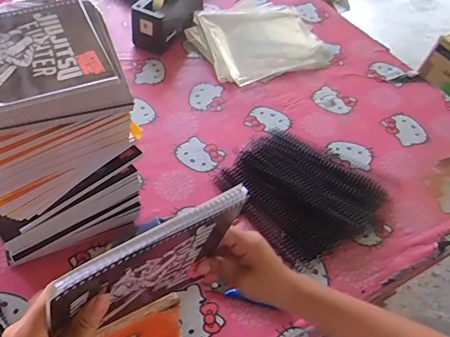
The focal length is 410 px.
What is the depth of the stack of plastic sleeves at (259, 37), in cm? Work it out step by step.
Edge pixels: (185, 31), (333, 56)
Actual size ≈ 33.1 cm
Size in the image = √((333 − 185)² + (56 − 31)²) = 150 px
Depth = focal length × actual size ÷ size in the image = 410 × 33.1 ÷ 150 = 90.5 cm
